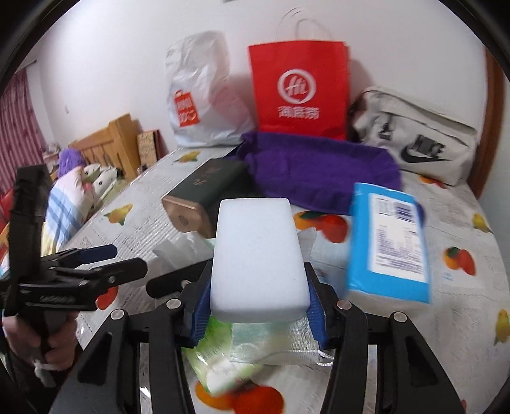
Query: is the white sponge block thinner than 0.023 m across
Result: No.
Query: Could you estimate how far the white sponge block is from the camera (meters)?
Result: 0.098 m.
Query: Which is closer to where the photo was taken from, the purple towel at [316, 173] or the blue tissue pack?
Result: The blue tissue pack.
